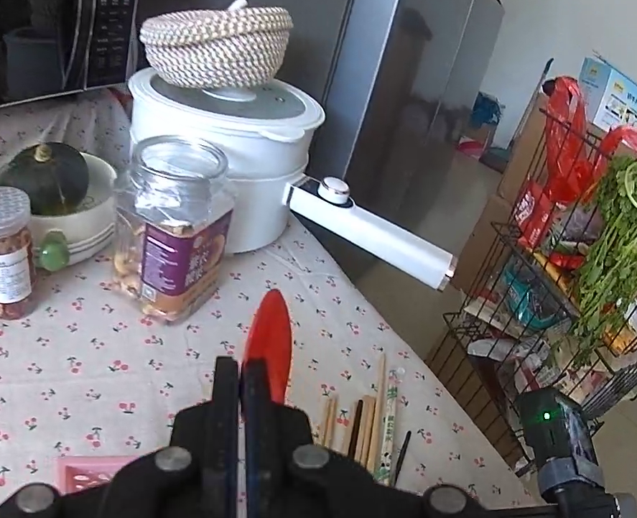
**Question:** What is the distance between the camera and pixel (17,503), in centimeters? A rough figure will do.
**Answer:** 6 centimeters

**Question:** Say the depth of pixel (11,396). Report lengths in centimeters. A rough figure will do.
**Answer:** 29 centimeters

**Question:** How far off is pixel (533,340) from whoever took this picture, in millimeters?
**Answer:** 567 millimeters

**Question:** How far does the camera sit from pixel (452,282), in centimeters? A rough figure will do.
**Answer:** 123 centimeters

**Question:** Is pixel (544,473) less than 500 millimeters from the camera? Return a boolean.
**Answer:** true

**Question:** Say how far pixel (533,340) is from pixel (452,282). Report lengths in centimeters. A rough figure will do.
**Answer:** 67 centimeters

